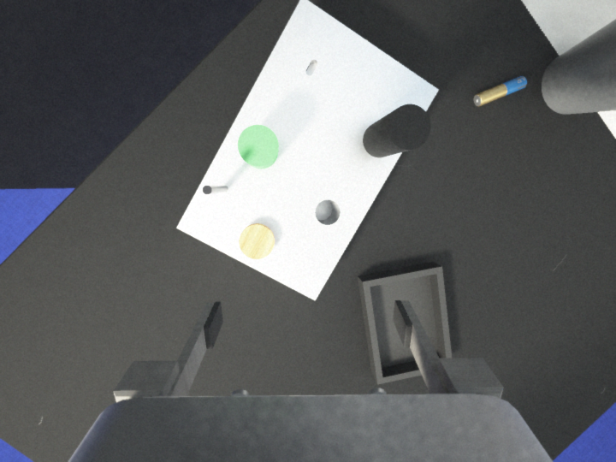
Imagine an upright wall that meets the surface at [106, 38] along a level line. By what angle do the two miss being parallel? 0°
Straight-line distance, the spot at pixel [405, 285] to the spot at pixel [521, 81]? 20.3 centimeters
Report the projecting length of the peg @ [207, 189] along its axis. 6.2 centimeters
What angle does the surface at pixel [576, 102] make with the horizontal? 82°
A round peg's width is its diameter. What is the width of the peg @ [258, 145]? 2.5 centimeters
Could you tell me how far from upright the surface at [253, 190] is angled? 90°
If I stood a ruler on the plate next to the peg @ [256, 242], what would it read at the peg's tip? 0.8 centimeters
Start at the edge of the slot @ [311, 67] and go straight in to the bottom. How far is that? 0.8 centimeters
